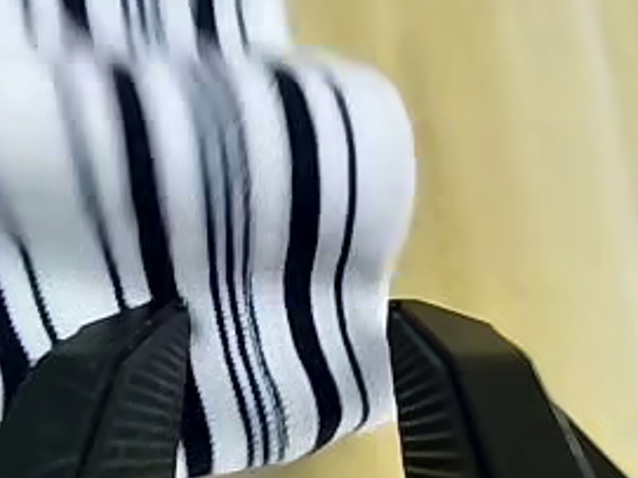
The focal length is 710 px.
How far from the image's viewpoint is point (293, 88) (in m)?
0.09

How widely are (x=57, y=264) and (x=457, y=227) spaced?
6.9cm

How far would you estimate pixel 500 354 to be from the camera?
0.08 m

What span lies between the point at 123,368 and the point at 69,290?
0.01 metres

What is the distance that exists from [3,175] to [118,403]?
0.091 feet

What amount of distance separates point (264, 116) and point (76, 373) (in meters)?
0.04

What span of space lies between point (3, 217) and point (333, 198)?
3.9 centimetres

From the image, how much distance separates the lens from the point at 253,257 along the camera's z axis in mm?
84

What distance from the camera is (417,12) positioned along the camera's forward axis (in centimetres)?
12.5

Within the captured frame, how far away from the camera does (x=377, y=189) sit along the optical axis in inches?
4.45

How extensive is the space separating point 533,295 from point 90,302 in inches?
3.29

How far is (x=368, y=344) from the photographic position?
114 mm

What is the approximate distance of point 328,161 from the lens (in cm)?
9.0

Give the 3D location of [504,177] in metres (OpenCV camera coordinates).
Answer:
(0.034, -0.011, 0.131)

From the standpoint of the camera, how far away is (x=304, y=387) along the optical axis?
4.24 inches

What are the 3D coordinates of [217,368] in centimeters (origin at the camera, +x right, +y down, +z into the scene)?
(-1.2, 1.5, 8.3)

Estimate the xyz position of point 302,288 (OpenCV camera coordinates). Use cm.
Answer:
(-0.2, 0.6, 8.5)

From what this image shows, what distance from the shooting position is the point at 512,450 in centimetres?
6.4
